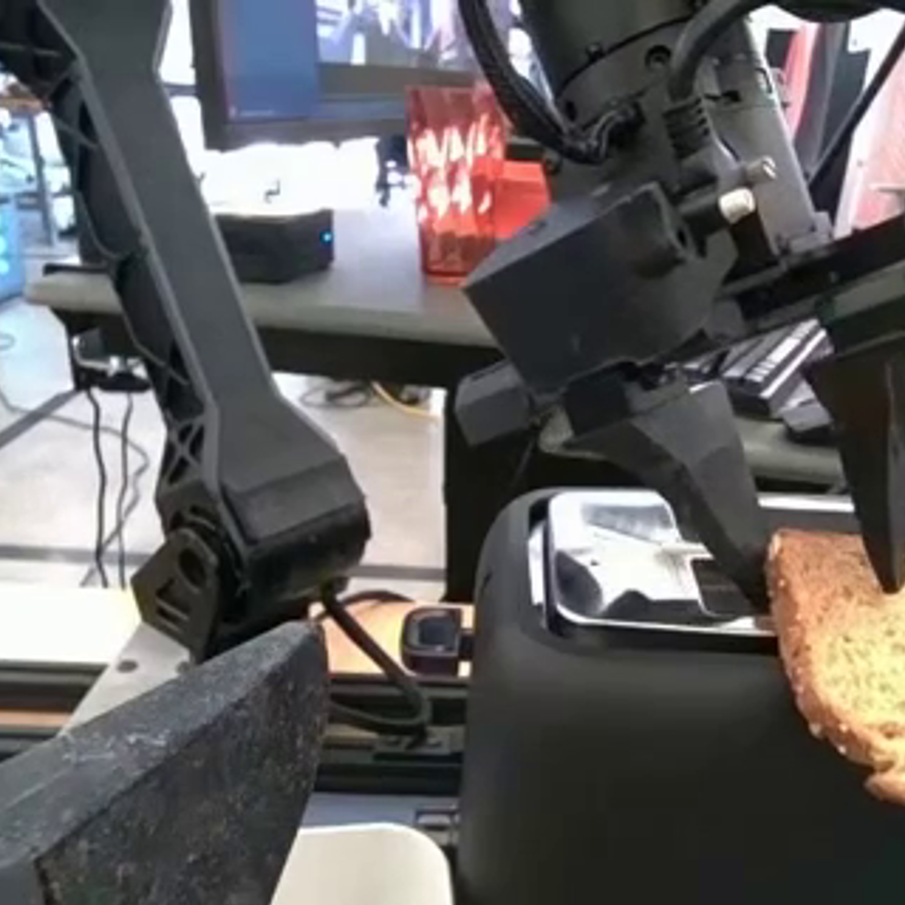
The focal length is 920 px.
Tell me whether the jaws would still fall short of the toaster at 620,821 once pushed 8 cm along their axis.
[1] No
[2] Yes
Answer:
[2]
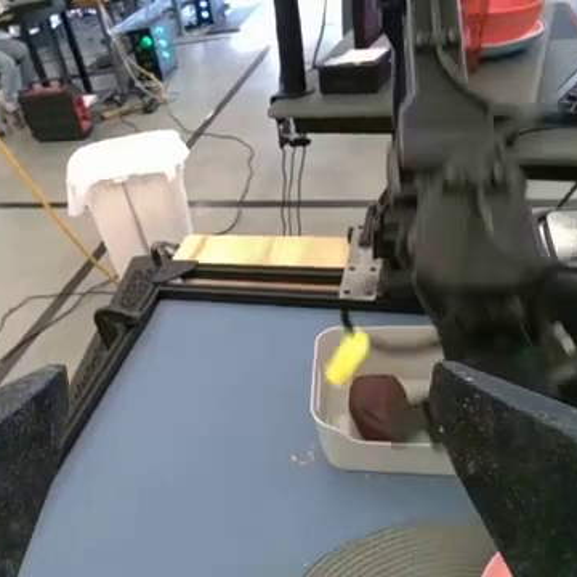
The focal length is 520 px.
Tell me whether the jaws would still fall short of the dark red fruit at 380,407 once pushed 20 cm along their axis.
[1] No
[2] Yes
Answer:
[2]
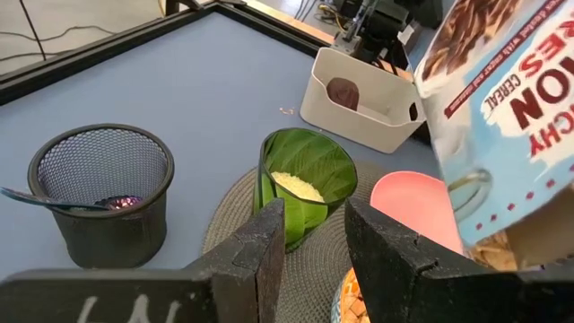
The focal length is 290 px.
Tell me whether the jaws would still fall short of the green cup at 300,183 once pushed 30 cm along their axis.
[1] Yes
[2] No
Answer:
[2]
